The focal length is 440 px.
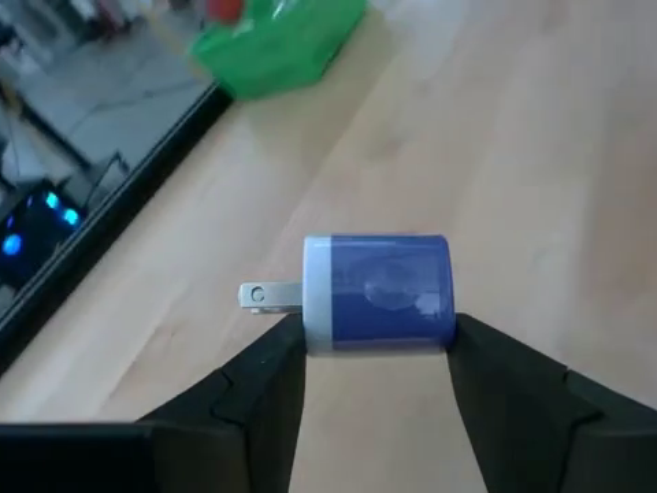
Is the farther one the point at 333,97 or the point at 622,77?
the point at 333,97

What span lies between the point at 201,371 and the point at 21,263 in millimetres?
2194

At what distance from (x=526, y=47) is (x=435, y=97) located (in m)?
0.055

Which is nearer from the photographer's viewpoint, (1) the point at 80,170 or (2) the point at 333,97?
(2) the point at 333,97

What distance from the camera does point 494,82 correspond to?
234mm

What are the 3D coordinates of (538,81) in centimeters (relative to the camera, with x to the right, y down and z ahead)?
(10.4, -8.1, 21.7)

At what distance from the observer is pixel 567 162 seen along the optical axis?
175mm

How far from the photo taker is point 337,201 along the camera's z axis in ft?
0.751

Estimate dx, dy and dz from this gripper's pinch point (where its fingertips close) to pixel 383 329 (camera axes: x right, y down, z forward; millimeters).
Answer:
(1, -2, -13)

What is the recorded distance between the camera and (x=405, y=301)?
0.097 meters

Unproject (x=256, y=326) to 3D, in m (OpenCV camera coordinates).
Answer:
(-0.032, 0.035, 0.196)

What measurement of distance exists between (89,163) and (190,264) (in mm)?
3047

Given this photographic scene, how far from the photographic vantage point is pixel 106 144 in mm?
3284

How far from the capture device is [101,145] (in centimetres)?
329.0

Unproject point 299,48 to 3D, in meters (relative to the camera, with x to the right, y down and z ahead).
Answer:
(-0.021, -0.143, 0.322)

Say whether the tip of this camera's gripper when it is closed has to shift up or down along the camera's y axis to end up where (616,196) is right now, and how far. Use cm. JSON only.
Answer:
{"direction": "up", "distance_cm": 3.8}

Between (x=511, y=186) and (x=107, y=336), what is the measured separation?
222mm

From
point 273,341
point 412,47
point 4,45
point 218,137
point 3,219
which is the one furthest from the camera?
point 4,45

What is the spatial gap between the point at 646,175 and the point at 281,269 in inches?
5.99

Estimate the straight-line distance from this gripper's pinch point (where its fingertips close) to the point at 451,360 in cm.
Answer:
2.0

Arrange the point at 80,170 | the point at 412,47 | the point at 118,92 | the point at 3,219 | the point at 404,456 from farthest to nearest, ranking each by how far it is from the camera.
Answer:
the point at 118,92, the point at 80,170, the point at 3,219, the point at 412,47, the point at 404,456

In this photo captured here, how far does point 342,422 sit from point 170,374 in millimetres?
95

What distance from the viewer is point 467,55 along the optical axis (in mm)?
265

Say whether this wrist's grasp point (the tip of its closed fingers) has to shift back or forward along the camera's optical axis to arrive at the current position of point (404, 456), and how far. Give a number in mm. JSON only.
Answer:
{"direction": "forward", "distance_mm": 21}

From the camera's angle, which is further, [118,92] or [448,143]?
[118,92]

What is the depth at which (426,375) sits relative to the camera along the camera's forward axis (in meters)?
0.144

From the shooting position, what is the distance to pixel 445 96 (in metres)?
0.247
